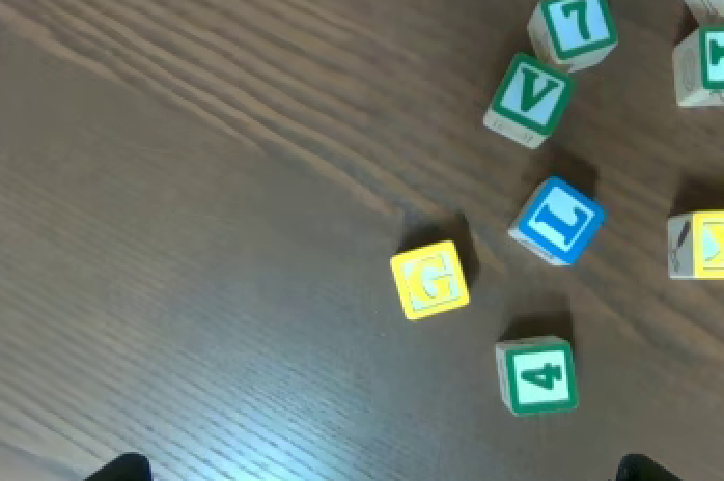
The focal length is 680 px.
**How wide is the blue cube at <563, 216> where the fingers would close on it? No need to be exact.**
Measured across, the blue cube at <563, 216> comes to 3 centimetres.

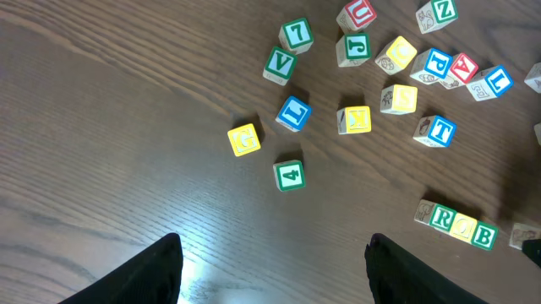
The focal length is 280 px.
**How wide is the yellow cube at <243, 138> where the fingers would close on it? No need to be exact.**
Measured across, the yellow cube at <243, 138> comes to 3 centimetres.

